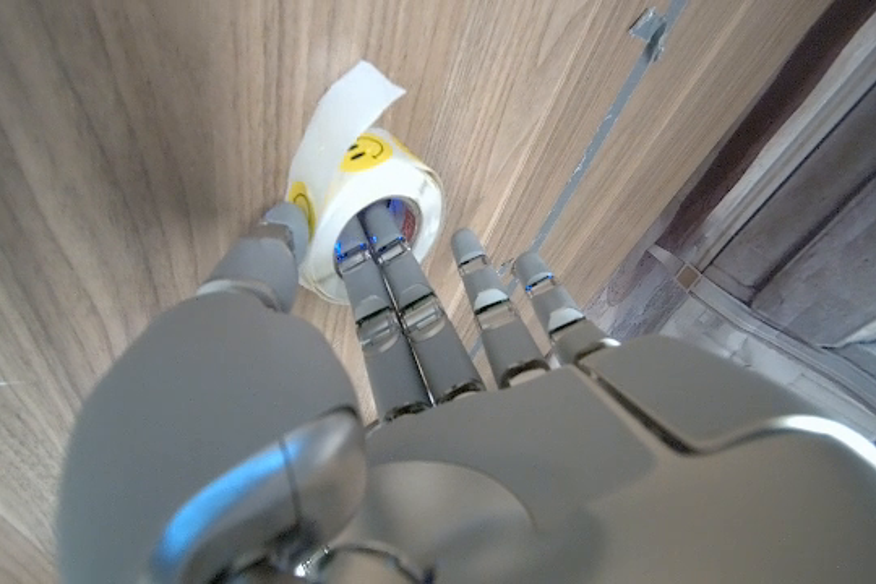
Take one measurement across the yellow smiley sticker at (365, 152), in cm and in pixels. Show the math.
Real span ≈ 1.7 cm
Edge pixels: (346, 152), (391, 152)
Span in pixels = 391 - 346 = 45 px
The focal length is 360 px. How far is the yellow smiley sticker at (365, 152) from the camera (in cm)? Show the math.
Distance = focal length × real span / span in pixels = 360 × 1.7 / 45 = 13.6 cm
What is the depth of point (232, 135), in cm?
12.4
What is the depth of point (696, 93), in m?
0.295
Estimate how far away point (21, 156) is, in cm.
9.8
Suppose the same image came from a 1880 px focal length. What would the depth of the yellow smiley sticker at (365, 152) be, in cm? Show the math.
Distance = focal length × real span / span in pixels = 1880 × 1.7 / 45 = 71.0 cm
